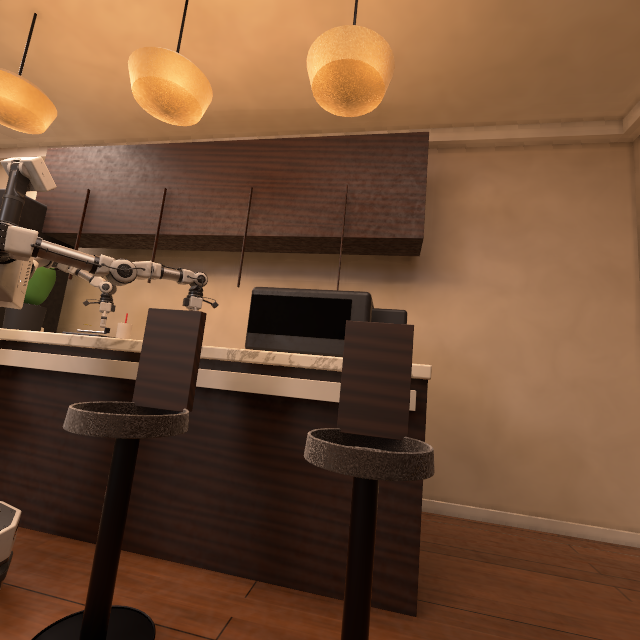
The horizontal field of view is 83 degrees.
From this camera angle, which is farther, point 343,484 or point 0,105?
point 0,105

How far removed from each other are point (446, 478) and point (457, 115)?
9.116 feet

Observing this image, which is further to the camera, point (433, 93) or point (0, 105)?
point (433, 93)

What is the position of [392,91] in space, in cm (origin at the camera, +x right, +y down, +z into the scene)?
(53.8, -169.4, 265.1)

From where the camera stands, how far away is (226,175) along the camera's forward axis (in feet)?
9.17

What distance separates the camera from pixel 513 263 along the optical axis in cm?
276.8

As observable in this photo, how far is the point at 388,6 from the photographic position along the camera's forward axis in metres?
2.06

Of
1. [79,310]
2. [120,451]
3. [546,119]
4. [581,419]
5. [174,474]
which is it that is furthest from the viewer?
[79,310]

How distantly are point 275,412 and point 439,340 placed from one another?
1.64 meters

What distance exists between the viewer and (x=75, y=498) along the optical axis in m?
1.72

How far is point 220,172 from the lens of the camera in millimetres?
2810

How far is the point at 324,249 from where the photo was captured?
2.79 meters

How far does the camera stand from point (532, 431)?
2.54 metres

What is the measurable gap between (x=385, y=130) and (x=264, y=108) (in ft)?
3.39

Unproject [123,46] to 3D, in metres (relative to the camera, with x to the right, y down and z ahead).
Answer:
(-1.370, -1.907, 2.493)

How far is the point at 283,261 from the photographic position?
3146mm

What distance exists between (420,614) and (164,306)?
9.614 ft

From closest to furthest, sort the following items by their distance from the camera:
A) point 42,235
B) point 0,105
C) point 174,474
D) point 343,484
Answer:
point 343,484
point 174,474
point 0,105
point 42,235

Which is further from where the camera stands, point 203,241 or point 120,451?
point 203,241

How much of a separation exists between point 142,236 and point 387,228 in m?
1.96

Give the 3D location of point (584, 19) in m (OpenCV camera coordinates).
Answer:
(1.497, -1.701, 2.024)

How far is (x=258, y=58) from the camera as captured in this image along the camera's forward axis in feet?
8.15

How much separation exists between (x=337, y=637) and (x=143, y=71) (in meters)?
2.59
